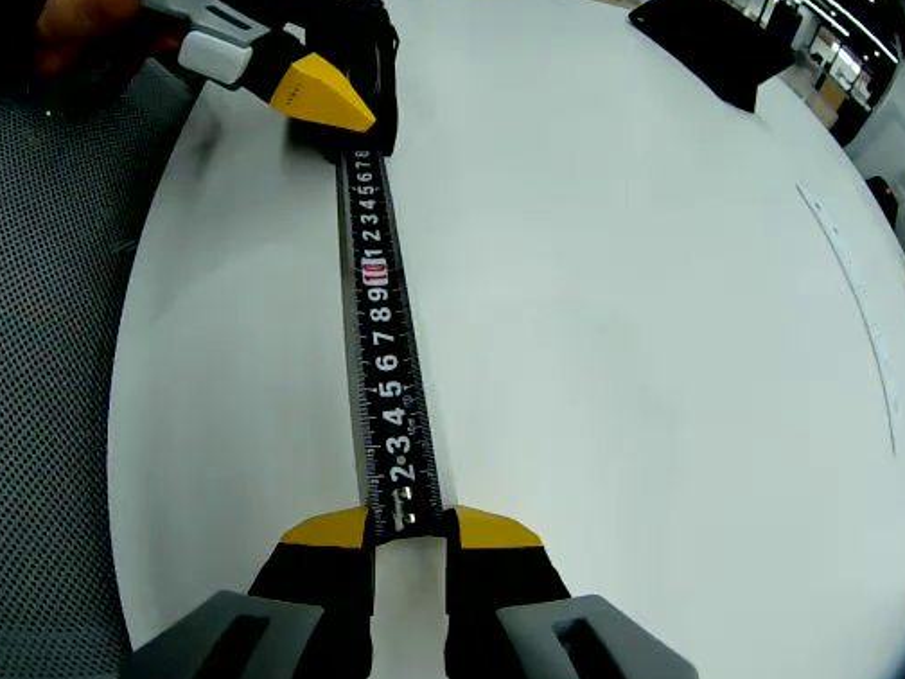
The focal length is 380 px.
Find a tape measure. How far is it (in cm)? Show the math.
Location: (390, 403)
Endpoints: (349, 349), (413, 339)
Apparent span = √((413 - 349)² + (349 - 339)²) = 65 px
Actual span ≈ 2.3 cm
Depth = focal length · actual span / apparent span = 380 · 2.3 / 65 = 13.4 cm
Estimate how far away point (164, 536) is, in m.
0.114
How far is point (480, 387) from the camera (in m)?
0.142
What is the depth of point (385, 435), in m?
0.117
